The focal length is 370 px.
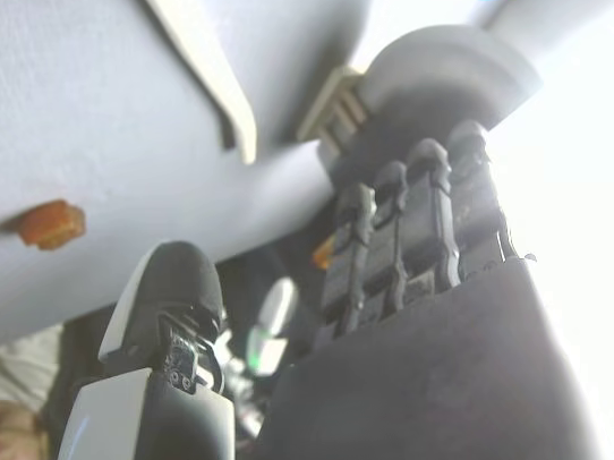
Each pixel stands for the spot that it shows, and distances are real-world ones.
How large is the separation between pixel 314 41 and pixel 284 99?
2.65 inches

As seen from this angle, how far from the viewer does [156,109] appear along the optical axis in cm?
28.3

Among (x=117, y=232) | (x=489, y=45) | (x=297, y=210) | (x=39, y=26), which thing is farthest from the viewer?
(x=297, y=210)

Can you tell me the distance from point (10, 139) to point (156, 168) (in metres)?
0.119

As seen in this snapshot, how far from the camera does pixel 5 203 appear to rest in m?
0.301

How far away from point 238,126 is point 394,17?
155 mm

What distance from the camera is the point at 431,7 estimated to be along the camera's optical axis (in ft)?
1.005

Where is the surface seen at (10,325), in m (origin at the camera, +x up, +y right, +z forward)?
(-0.137, -0.419, 0.556)

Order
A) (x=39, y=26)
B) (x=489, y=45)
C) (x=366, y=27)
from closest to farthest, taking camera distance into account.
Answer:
(x=39, y=26)
(x=489, y=45)
(x=366, y=27)

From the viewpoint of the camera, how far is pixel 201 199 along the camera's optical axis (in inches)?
18.46

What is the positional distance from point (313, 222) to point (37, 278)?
54.0 cm

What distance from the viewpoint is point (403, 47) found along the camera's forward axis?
0.269 m

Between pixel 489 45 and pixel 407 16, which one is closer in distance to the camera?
pixel 489 45

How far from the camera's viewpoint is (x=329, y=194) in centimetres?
72.5

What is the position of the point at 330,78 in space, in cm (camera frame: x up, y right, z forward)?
(13.6, 2.2, 33.7)

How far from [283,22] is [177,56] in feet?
0.238

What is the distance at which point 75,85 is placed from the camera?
23.2 centimetres

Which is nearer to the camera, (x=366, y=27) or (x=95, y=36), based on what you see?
(x=95, y=36)

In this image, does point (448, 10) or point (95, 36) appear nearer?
point (95, 36)

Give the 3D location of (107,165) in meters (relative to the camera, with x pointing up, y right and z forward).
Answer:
(0.051, -0.161, 0.319)

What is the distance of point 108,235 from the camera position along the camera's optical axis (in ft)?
1.434

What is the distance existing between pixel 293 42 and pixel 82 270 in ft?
1.299

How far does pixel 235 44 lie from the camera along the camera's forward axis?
0.255 metres
